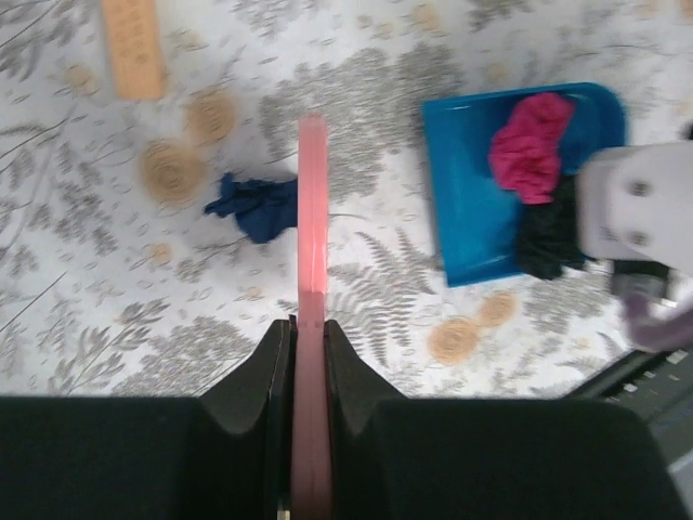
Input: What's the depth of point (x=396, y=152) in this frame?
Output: It's 31 cm away.
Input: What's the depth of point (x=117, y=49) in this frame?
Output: It's 24 cm away.
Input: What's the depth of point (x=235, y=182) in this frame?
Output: It's 28 cm away.
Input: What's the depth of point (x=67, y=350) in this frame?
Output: It's 30 cm away.
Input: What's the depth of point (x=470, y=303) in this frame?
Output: It's 36 cm away.
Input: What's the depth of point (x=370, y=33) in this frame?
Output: It's 28 cm away.
